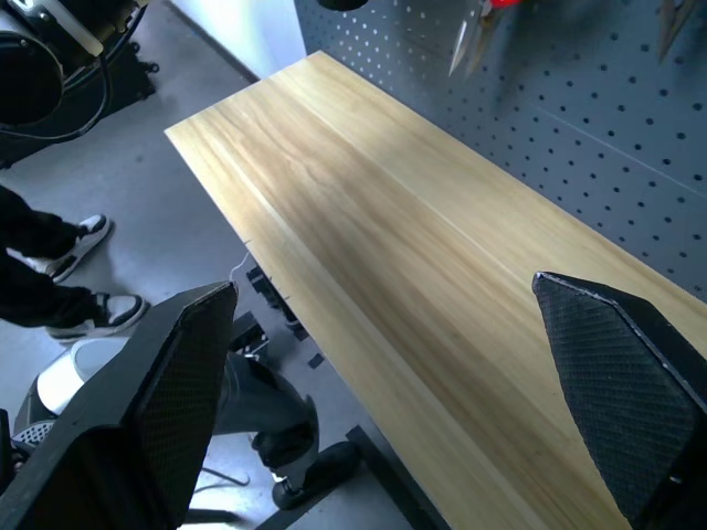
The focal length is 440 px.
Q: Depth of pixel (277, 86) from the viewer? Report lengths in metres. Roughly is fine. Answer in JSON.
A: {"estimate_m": 0.70}
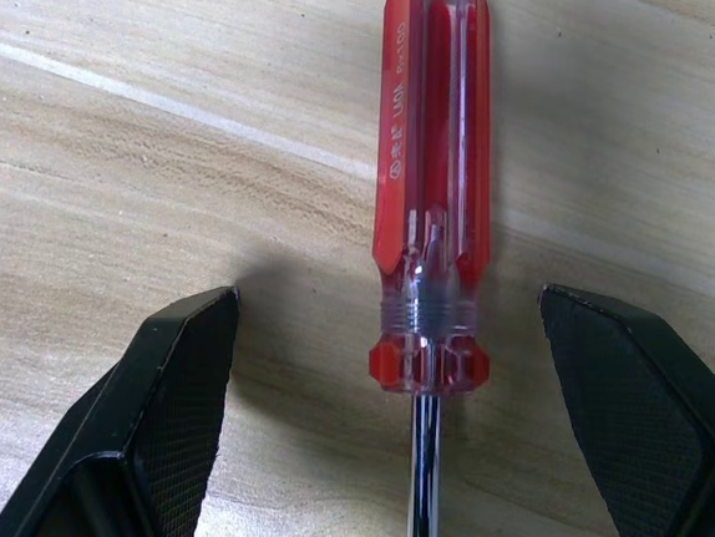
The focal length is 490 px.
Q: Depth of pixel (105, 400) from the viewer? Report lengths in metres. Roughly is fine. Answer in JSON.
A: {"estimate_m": 0.06}
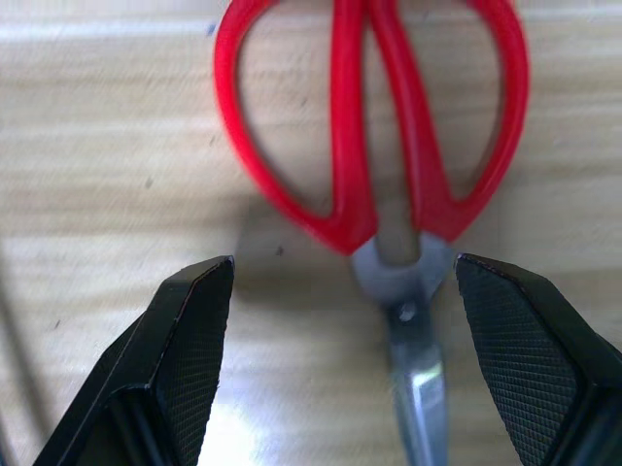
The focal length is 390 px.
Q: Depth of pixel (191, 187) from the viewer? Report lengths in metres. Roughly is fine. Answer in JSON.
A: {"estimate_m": 0.11}
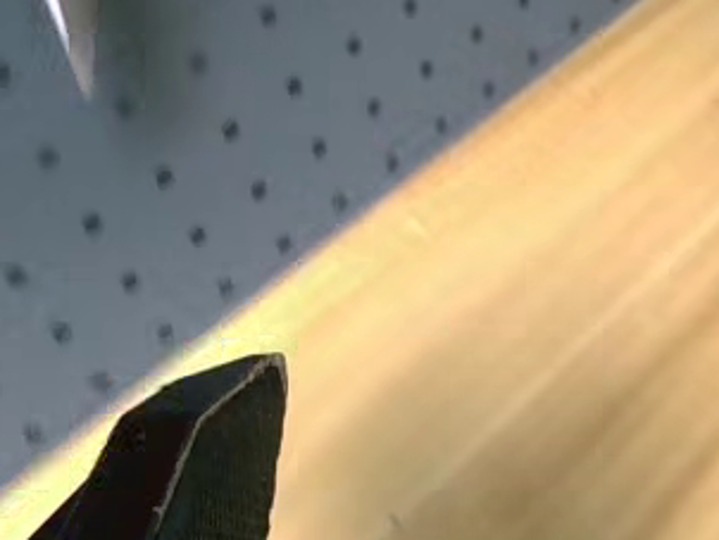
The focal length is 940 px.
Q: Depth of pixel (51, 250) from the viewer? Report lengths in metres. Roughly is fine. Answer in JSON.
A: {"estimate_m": 0.28}
